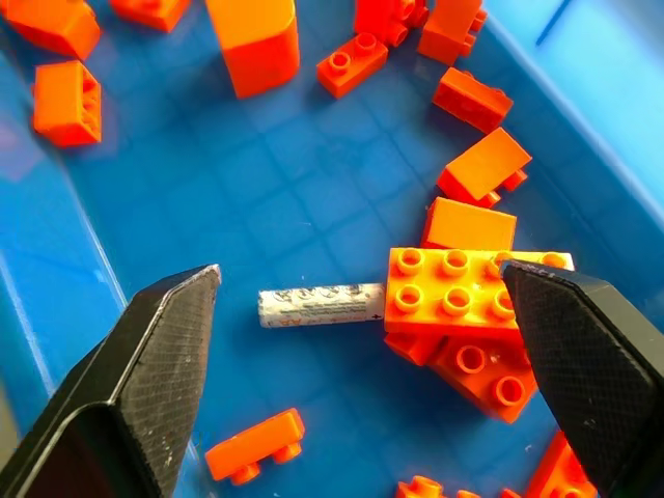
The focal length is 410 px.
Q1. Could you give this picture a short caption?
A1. Toy bricks and a battery in a blue bin

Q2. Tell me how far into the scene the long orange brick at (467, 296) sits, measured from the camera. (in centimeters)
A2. Approx. 13.0cm

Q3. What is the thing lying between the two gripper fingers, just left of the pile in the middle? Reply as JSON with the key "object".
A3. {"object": "a battery with a whitish, printed wrapper"}

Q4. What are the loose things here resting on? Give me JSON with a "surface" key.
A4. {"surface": "the bottom of a blue plastic tray with a grid pattern"}

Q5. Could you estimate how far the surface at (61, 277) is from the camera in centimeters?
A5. Approx. 13.0cm

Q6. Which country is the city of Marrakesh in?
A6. Marrakesh is in Morocco.

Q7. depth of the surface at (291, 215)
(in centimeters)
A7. Approx. 17.0cm

